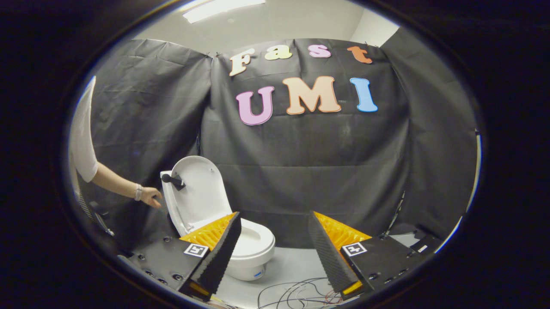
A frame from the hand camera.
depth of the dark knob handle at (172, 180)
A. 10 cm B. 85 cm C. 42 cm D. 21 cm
C. 42 cm
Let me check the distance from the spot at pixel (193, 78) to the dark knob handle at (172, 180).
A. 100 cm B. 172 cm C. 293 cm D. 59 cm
A. 100 cm
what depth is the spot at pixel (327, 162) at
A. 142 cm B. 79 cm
B. 79 cm
